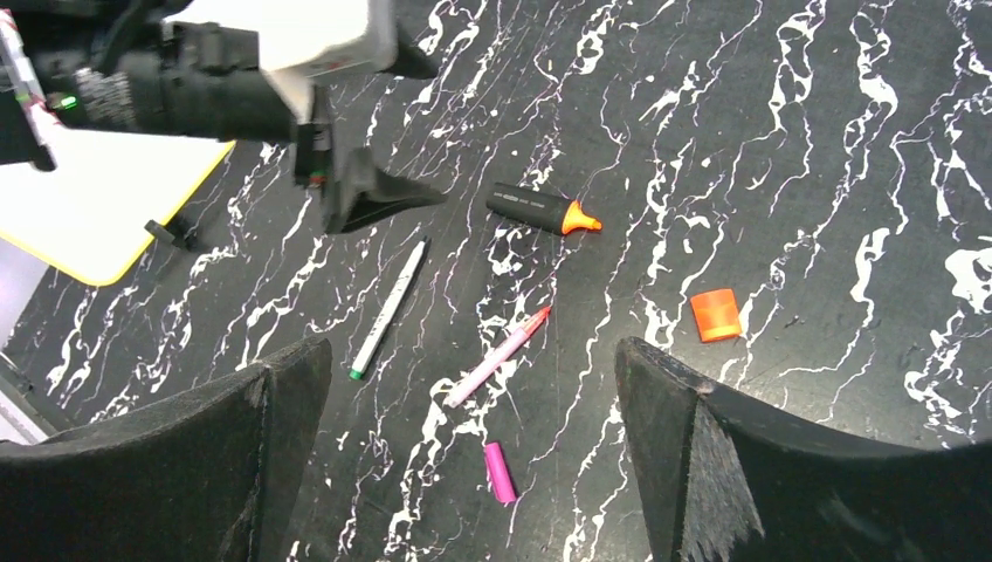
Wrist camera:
If an outpainting tool extended the scene outward past the magenta cap at column 501, row 482, away from the orange cap at column 714, row 303, which border would grow, left or right?
A: right B: left
B

Which word wrongly describes where the magenta cap at column 501, row 482 is relative to the orange cap at column 714, row 303, right or left?
A: right B: left
A

Using top-left origin pixel coordinates, which of the magenta cap at column 501, row 482 or the orange cap at column 714, row 303 has the minimum vertical coordinate?
A: the orange cap B: the magenta cap
A

Counting pixel rows from the top of the image, which of the orange cap at column 714, row 303 or the magenta cap at column 501, row 482 has the higher row index?
A: the magenta cap B: the orange cap
A

